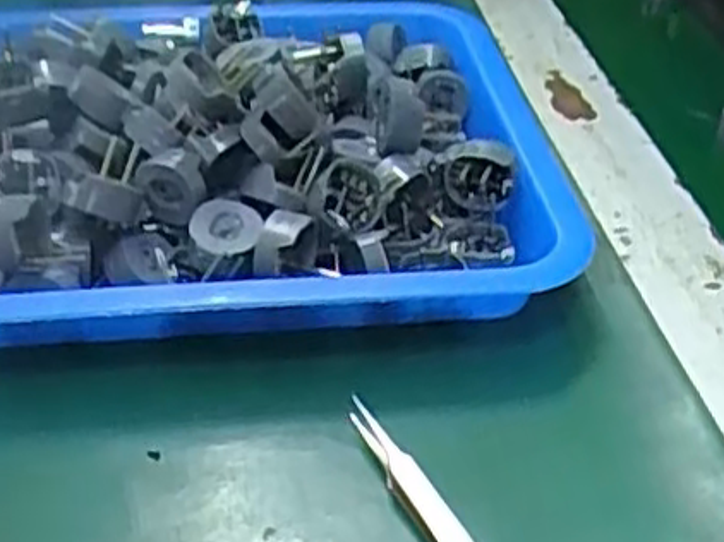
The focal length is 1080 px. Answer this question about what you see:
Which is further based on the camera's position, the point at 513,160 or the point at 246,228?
the point at 513,160

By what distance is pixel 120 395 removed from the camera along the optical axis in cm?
37.4

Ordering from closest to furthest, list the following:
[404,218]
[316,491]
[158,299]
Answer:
1. [316,491]
2. [158,299]
3. [404,218]

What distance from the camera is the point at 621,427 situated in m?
0.35

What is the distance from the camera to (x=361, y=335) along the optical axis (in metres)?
0.40

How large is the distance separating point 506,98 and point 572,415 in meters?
0.17

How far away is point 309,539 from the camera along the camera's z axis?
1.037ft

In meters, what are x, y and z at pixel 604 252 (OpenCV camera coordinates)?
(0.098, -0.007, 0.438)

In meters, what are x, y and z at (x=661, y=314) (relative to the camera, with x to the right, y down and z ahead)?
(0.111, 0.016, 0.401)

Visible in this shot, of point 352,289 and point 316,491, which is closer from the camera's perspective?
point 316,491

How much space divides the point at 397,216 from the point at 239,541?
0.15 m

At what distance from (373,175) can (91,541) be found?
17.1 cm

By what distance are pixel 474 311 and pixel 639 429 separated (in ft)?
0.25

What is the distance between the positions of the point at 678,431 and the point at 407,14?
1.006 feet

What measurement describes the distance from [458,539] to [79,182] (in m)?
0.19

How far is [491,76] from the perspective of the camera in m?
0.50

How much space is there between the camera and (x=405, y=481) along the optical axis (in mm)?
326

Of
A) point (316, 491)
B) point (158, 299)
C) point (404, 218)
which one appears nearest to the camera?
point (316, 491)

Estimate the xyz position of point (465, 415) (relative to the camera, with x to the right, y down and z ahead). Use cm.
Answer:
(3.5, 4.9, 36.6)

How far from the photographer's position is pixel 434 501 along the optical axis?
1.040 feet

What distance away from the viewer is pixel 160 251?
1.325 feet

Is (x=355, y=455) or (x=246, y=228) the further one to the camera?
(x=246, y=228)

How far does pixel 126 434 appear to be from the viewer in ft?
1.17
